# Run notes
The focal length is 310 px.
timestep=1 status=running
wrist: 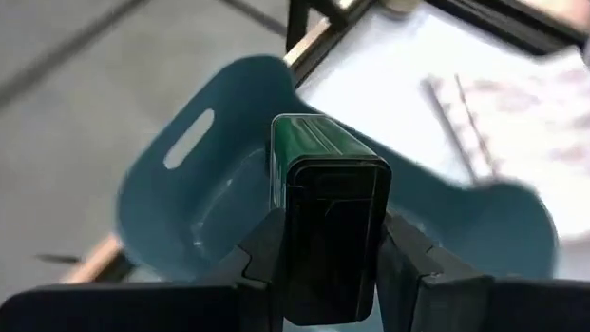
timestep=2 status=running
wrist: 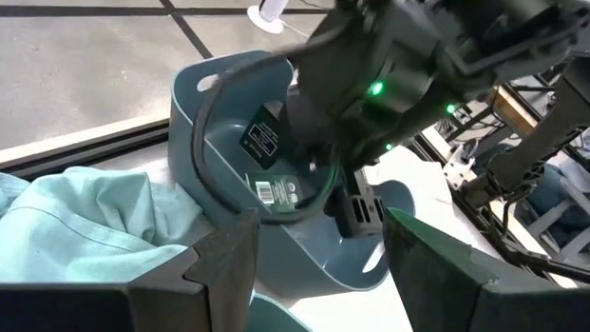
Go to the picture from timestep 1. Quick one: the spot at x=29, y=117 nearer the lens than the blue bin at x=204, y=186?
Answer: no
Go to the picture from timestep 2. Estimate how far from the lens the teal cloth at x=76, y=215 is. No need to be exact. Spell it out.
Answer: twenty-five centimetres
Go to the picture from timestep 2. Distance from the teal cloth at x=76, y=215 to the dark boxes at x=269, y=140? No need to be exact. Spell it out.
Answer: twenty-three centimetres
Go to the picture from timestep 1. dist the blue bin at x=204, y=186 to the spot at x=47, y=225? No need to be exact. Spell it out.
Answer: one hundred seventeen centimetres
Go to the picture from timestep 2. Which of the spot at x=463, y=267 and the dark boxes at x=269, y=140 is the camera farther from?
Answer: the dark boxes at x=269, y=140
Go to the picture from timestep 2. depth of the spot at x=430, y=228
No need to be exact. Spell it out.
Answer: nine centimetres
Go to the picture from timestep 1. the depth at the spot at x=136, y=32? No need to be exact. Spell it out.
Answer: one hundred fifty-one centimetres
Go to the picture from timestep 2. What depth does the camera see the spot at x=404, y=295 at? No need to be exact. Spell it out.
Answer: nine centimetres
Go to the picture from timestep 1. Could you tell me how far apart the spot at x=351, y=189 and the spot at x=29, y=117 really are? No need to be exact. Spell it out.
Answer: one hundred sixty-eight centimetres
